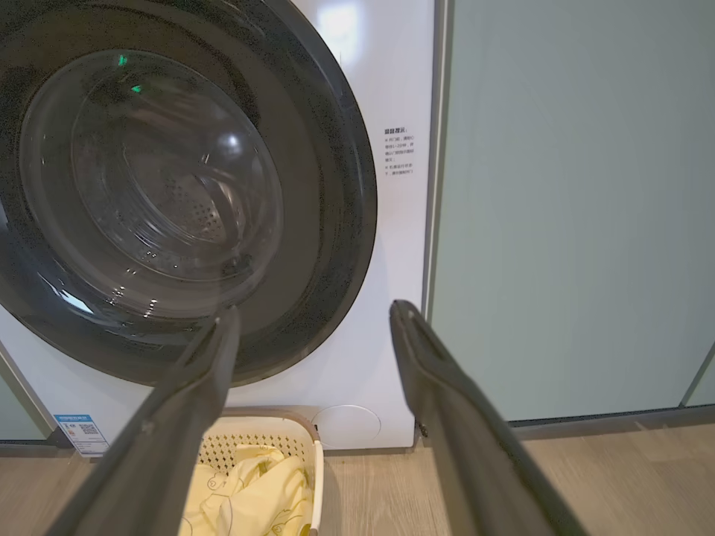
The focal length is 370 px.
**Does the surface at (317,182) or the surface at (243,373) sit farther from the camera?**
surface at (243,373)

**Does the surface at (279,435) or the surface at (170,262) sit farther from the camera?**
surface at (279,435)

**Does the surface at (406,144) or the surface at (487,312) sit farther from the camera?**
surface at (487,312)

